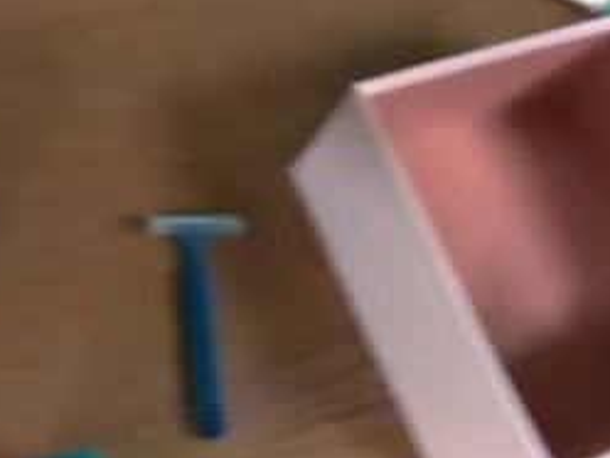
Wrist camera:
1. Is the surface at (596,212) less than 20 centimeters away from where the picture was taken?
nope
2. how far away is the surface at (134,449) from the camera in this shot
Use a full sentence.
In this image, the depth of the surface at (134,449) is roughly 37 centimeters.
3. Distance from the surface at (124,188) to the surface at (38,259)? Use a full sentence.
The estimated distance from the surface at (124,188) to the surface at (38,259) is 6 centimeters.
